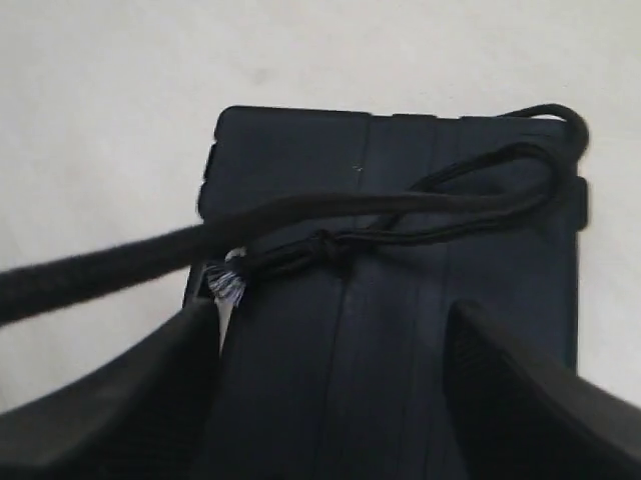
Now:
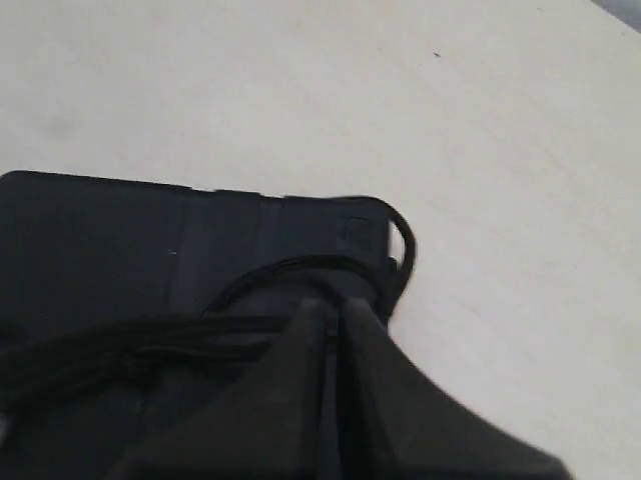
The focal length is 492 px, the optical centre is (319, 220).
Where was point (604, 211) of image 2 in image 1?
out of view
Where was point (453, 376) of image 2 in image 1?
out of view
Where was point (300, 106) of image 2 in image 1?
[478, 35]
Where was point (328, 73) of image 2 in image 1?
out of view
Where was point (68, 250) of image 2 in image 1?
[273, 167]
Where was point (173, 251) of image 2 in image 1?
[356, 168]
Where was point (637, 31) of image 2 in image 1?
out of view
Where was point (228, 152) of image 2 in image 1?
[405, 86]
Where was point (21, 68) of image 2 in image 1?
[231, 29]
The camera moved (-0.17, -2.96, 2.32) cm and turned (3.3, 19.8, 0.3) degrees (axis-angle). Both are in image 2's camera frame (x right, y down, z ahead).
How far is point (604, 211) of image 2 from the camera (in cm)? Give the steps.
Same point in image 1: out of view, so can't triangulate
Depth ≈ 35.4 cm
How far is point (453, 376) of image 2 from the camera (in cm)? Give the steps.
Same point in image 1: out of view, so can't triangulate
Depth ≈ 30.1 cm
